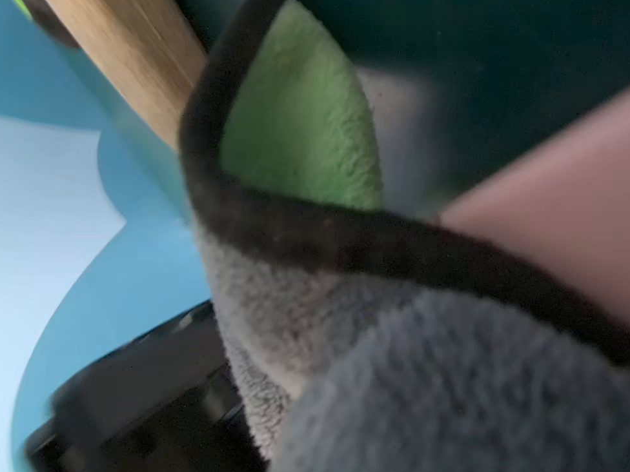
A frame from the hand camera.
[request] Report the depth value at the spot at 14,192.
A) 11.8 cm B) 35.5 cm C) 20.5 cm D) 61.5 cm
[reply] D) 61.5 cm
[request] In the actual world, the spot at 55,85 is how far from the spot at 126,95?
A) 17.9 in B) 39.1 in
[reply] A) 17.9 in
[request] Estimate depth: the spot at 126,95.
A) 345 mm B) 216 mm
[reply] B) 216 mm
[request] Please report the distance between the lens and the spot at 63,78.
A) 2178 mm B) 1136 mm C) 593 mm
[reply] C) 593 mm
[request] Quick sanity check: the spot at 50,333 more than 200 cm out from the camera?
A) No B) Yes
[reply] A) No
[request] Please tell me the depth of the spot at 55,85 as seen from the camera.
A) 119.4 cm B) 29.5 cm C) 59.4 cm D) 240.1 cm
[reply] C) 59.4 cm
